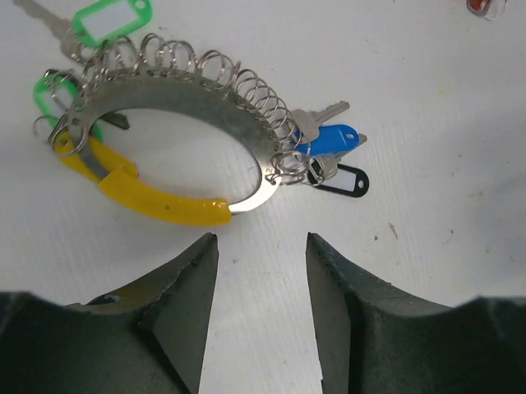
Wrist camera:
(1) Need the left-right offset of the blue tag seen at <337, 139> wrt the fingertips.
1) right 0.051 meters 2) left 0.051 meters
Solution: 1)
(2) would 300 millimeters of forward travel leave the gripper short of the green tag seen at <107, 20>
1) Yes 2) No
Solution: 2)
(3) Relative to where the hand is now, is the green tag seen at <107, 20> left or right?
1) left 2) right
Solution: 1)
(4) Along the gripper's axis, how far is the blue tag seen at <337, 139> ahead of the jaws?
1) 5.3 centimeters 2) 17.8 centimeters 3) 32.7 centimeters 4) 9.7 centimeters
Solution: 4)
